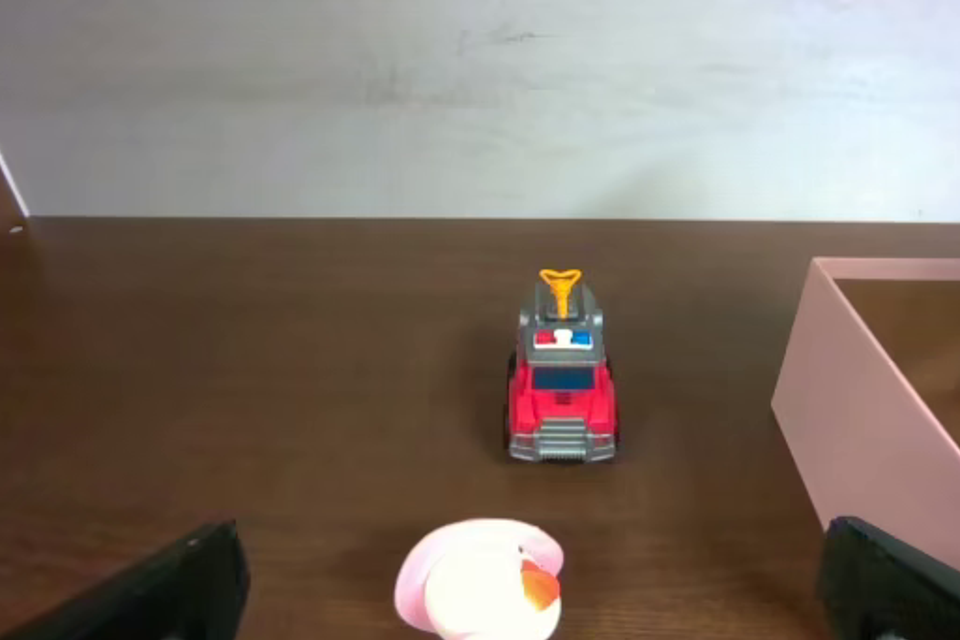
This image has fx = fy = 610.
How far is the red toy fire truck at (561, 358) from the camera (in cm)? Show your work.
Actual span: about 10.7 cm
Edges: (561, 272), (561, 459)
Span in the image = 459 - 272 = 187 px
Depth = focal length * actual span / span in the image = 610 * 10.7 / 187 = 34.9 cm
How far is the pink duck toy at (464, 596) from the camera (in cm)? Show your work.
Actual span: about 6.7 cm
Edges: (395, 596), (558, 596)
Span in the image = 558 - 395 = 163 px
Depth = focal length * actual span / span in the image = 610 * 6.7 / 163 = 25.1 cm
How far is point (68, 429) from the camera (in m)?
0.368
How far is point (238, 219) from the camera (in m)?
0.631
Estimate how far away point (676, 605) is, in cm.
27.2
